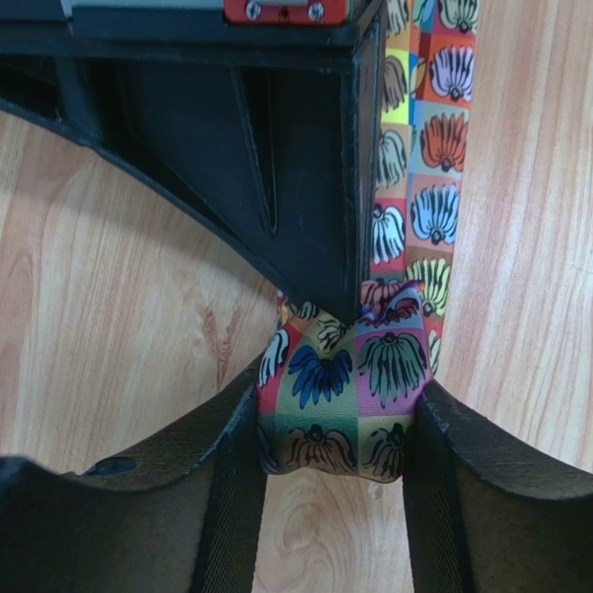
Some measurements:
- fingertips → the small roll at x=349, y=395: 1.0 inches
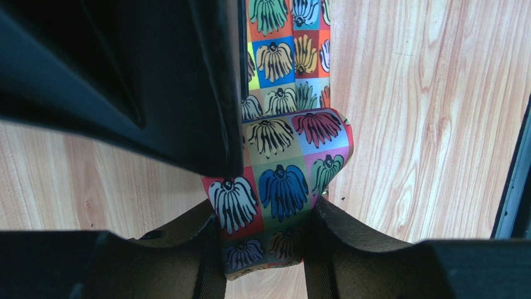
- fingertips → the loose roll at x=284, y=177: 2.0 inches
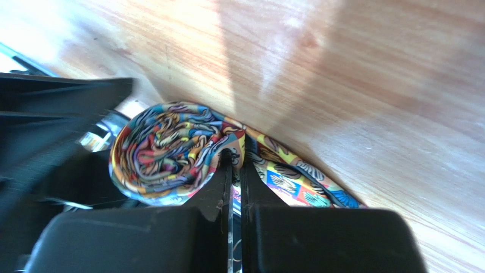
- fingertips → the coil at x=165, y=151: 1.7 inches
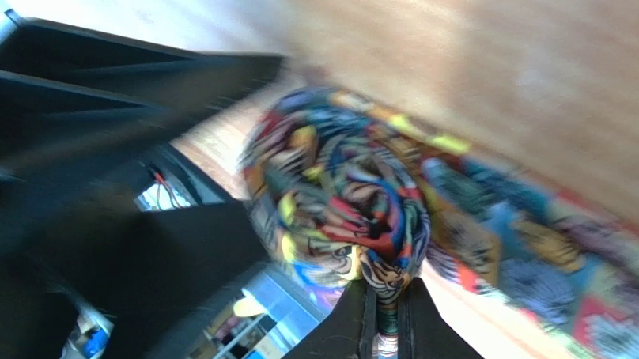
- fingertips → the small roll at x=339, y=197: 1.4 inches
